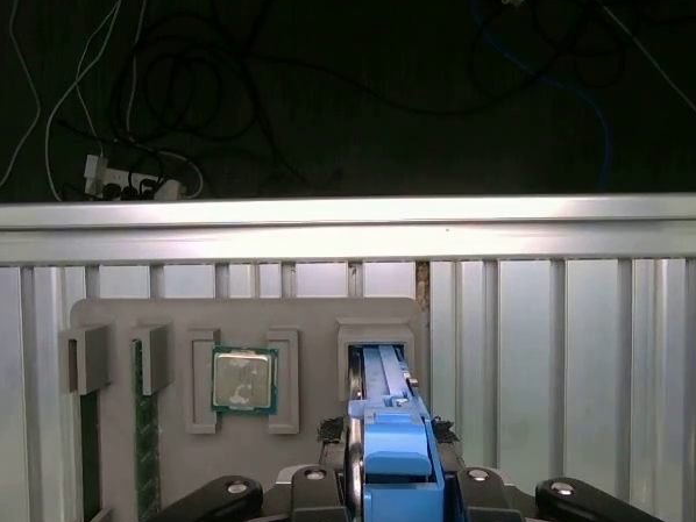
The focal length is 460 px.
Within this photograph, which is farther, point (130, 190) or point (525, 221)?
point (130, 190)

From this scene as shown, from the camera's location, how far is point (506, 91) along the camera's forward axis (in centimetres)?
106.2

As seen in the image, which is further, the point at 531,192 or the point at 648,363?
the point at 531,192

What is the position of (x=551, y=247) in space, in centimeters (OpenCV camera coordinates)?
(11.9, -0.8, 26.7)

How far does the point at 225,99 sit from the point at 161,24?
234 millimetres

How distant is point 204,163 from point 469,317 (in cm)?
95.9

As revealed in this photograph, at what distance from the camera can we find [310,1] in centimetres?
105.7

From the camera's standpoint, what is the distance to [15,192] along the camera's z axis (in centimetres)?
113.1

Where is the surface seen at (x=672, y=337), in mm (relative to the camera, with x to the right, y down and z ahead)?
(192, 45, 267)

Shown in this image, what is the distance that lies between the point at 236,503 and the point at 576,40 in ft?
4.059

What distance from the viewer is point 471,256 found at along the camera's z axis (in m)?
0.269

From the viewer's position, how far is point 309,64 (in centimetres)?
106.8

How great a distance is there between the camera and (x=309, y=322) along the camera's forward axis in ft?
0.867

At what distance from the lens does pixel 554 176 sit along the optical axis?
1.074 metres

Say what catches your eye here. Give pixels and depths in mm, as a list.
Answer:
- grey holder tray [318,326]: 265 mm
- processor chip [241,379]: 254 mm
- disk [388,427]: 128 mm
- green memory stick [148,443]: 257 mm

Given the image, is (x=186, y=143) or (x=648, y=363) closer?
(x=648, y=363)

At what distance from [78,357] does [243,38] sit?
1008 millimetres

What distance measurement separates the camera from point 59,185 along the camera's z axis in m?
1.121
